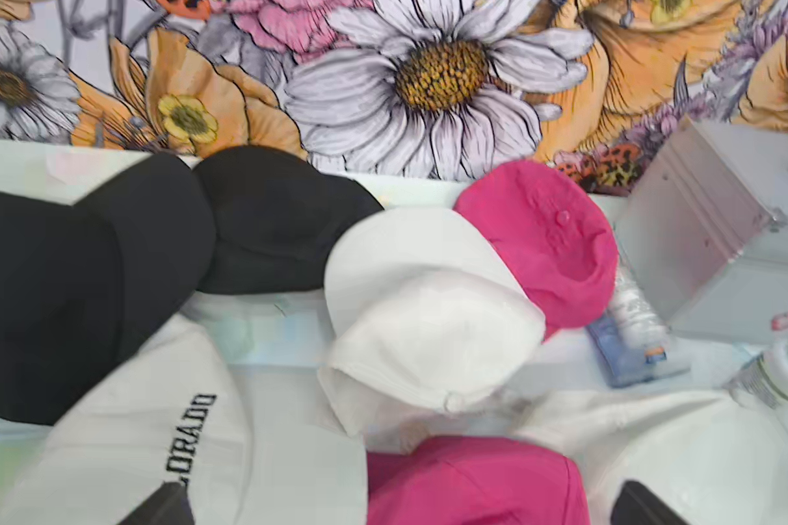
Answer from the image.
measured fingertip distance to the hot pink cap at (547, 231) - 0.412 m
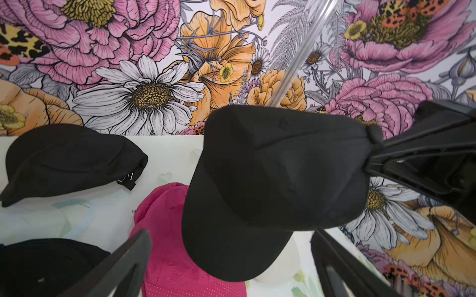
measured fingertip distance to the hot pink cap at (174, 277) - 0.237 m
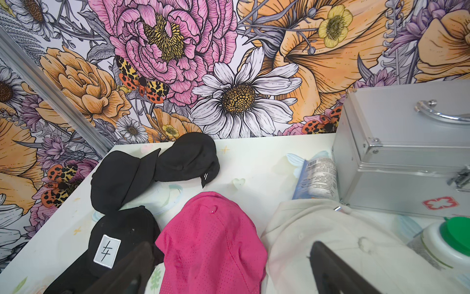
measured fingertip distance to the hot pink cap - 0.187 m
